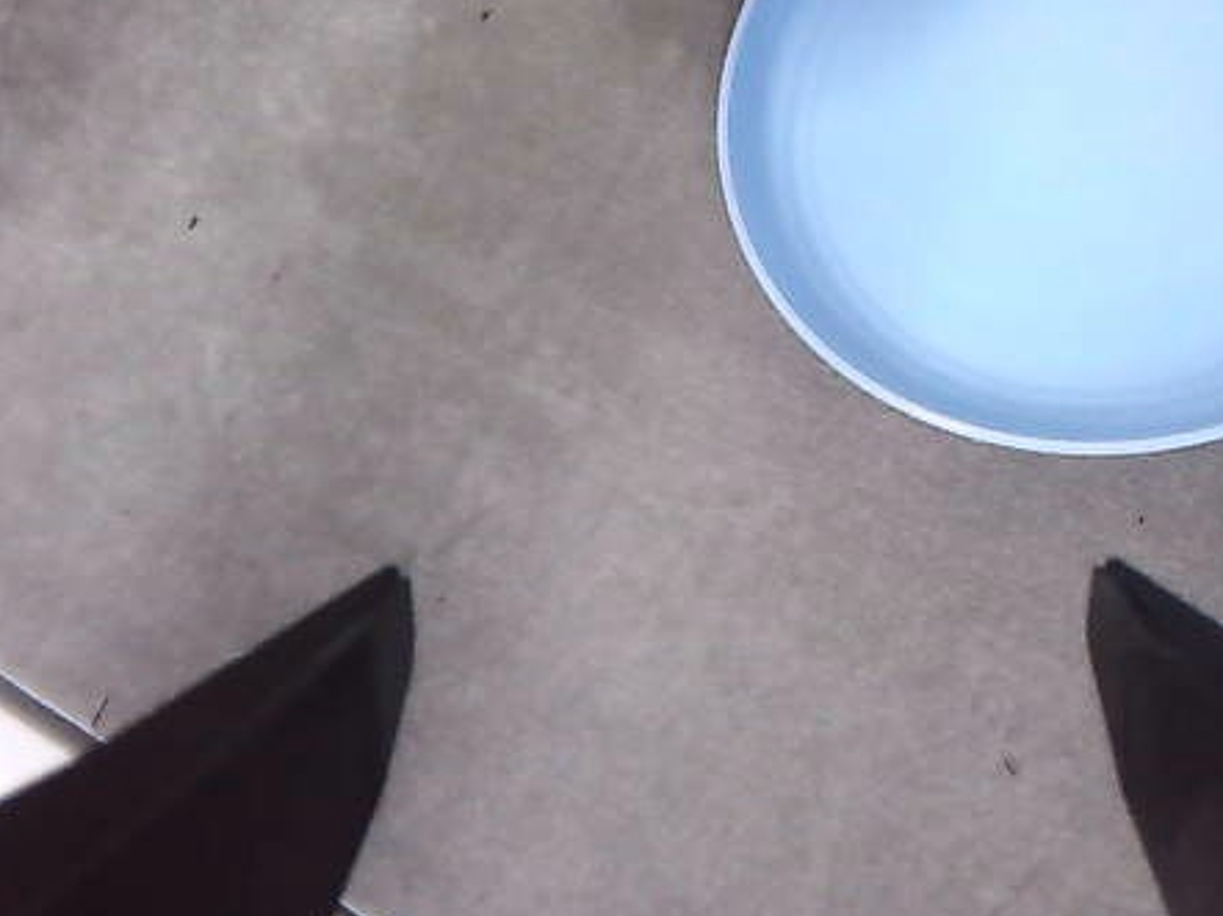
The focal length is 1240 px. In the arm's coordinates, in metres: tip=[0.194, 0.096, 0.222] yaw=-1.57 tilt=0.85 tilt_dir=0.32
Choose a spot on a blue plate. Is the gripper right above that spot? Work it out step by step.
Blue plate: at (1130, 81)
Going straight down, the gripper lands at: (1030, 759)
Error right in the image ≈ 0.043 m
Error up in the image ≈ 0.172 m
Image right, in the arm's axes = (cos(yaw), sin(yaw)) = (cos(-1.57), sin(-1.57)) = (0.001, -1.000)
Image up, in the arm's axes = (-sin(yaw), cos(yaw)) = (1.000, 0.001)
Move = error right · image right + error up · image up = 0.043 · (0.001, -1.000) + 0.172 · (1.000, 0.001) = (0.172, -0.043) m
Target = tip + move = (0.194, 0.096) + (0.172, -0.043) = (0.366, 0.053) m
Distance to move = √(0.172² + (-0.043)²) = 0.177 m
Lined up (within 0.02 m)? 0.177 ≥ 0.02, so no
